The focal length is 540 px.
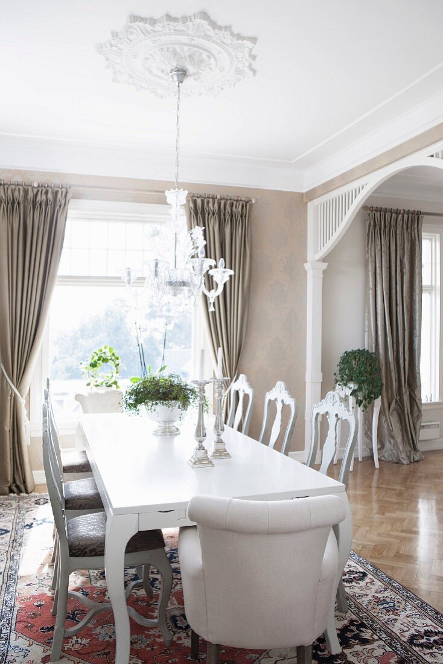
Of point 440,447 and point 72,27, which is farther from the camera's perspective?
point 440,447

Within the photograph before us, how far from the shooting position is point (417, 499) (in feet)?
14.9

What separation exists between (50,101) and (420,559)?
3.97m

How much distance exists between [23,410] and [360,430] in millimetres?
3523

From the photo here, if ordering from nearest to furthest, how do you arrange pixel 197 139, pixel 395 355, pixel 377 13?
1. pixel 377 13
2. pixel 197 139
3. pixel 395 355

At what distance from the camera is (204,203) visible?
5.17m

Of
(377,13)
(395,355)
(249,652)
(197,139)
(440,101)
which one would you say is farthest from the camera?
(395,355)

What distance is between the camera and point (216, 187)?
5.32 meters

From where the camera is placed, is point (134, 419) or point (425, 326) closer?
point (134, 419)

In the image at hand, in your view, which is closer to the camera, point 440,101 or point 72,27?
point 72,27

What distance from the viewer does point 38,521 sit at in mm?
3947

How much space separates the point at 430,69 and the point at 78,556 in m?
3.32

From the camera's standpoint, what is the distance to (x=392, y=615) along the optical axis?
2623 millimetres

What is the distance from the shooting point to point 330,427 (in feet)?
9.19

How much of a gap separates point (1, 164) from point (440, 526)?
4637mm

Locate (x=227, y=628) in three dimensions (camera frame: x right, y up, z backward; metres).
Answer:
(0.02, -0.99, -1.78)

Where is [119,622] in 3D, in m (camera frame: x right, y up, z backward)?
(-0.40, -1.12, -2.07)

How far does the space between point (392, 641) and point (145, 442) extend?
5.24 feet

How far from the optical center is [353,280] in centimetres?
601

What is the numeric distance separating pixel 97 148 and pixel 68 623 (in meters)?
3.85

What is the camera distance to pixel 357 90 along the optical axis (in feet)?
11.7

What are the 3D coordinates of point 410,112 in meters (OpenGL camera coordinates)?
(1.35, 1.57, -3.84)

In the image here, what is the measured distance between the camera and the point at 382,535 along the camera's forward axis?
12.2 feet
